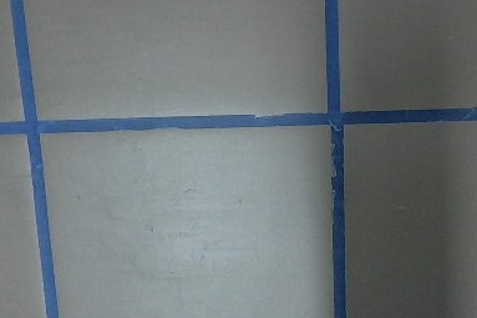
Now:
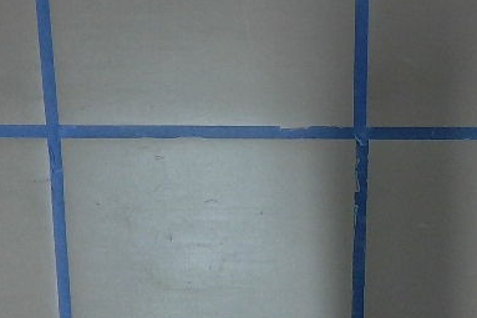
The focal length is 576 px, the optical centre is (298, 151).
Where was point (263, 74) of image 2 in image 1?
[236, 63]
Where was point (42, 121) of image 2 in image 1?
[21, 118]
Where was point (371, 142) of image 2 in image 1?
[346, 127]
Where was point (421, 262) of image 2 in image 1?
[400, 244]
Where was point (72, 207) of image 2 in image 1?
[54, 201]
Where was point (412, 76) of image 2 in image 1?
[384, 60]
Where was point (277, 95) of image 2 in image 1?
[251, 83]
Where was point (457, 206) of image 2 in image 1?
[434, 188]
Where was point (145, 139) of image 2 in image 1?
[122, 131]
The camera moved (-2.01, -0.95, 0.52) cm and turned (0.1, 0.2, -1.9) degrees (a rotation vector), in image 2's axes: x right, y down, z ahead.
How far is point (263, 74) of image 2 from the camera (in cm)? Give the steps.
Same point in image 1: (236, 63)
Lens distortion: small
Corrected for the turn = (236, 63) rotated by (-0.1, -0.2, 1.9) degrees = (237, 62)
Disparity in x = 237 − 263 = -26 px
Pixels from centre = 237 − 298 = -61 px
Depth = (focal length × move right − pixels from centre × move ahead) / disparity = (576 × (-2.01) − (-61) × 0.52) / (-26) = (-1157.76 − (-31.72)) / (-26) = -1126.04 / (-26) = 43.3 cm
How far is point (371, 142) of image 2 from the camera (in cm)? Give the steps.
Same point in image 1: (346, 127)
Lens distortion: small
Corrected for the turn = (346, 127) rotated by (-0.1, -0.2, 1.9) degrees = (345, 130)
Disparity in x = 345 − 371 = -26 px
Pixels from centre = 345 − 298 = 47 px
Depth = (focal length × move right − pixels from centre × move ahead) / disparity = (576 × (-2.01) − 47 × 0.52) / (-26) = (-1157.76 − 24.44) / (-26) = -1182.2 / (-26) = 45.5 cm
